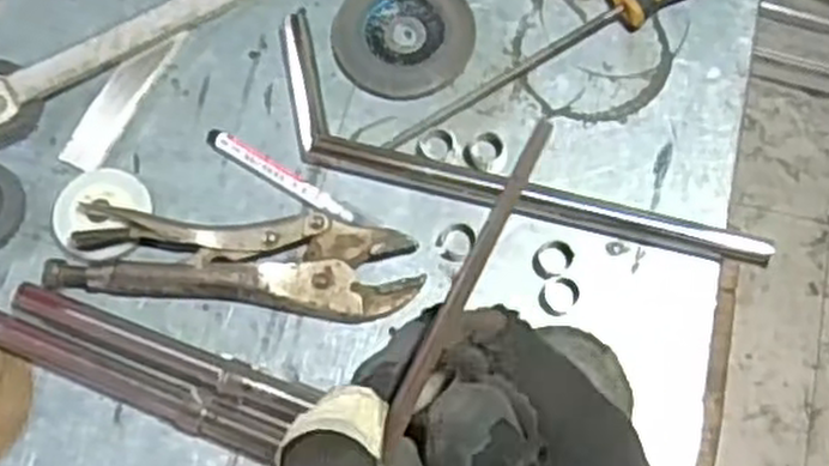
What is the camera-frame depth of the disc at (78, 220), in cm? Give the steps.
Opposite edges: (52, 212), (152, 212)
Physical size parallel to the image plane ≈ 6.3 cm
Size in pixels = 152 - 52 = 100 px
Focal length ≈ 930 px
Distance = focal length * physical size / size in pixels = 930 * 6.3 / 100 = 58.6 cm
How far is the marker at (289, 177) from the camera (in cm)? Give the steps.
Opposite edges: (209, 134), (355, 221)
Physical size parallel to the image plane ≈ 11.0 cm
Size in pixels = sqrt((355 - 209)^2 + (221 - 134)^2) = 170 px
Distance = focal length * physical size / size in pixels = 930 * 11.0 / 170 = 60.2 cm
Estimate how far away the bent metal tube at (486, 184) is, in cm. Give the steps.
Opposite edges: (282, 23), (768, 265)
Physical size parallel to the image plane ≈ 35.4 cm
Size in pixels = sqrt((768 - 282)^2 + (265 - 23)^2) = 543 px
Distance = focal length * physical size / size in pixels = 930 * 35.4 / 543 = 60.6 cm
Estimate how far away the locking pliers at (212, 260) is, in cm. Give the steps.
Opposite edges: (71, 236), (425, 279)
Physical size parallel to the image plane ≈ 22.0 cm
Size in pixels = sqrt((425 - 71)^2 + (279 - 236)^2) = 357 px
Distance = focal length * physical size / size in pixels = 930 * 22.0 / 357 = 57.3 cm
